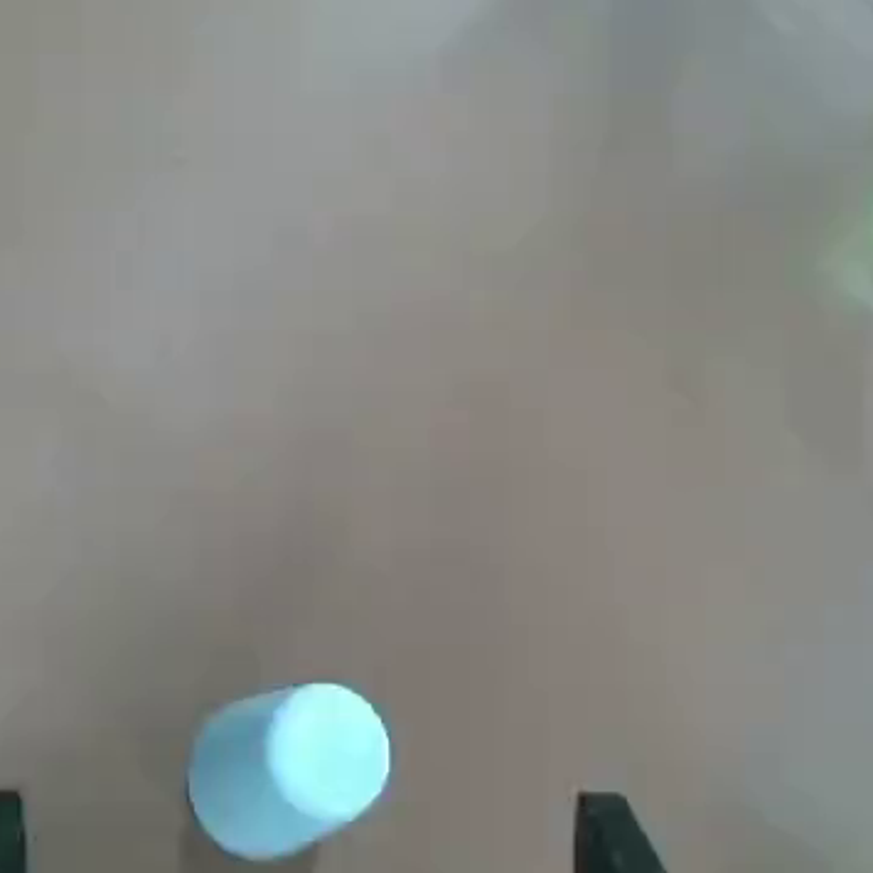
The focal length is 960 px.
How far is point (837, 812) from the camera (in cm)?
62.0
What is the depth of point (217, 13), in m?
0.654
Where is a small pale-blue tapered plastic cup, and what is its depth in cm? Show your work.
Position in the image: (288, 766)
Edge pixels: (268, 693), (310, 845)
Apparent size = sqrt((310 - 268)^2 + (845 - 693)^2) = 158 px
True size: about 6.6 cm
Depth = focal length * true size / apparent size = 960 * 6.6 / 158 = 40.1 cm
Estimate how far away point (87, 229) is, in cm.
54.0
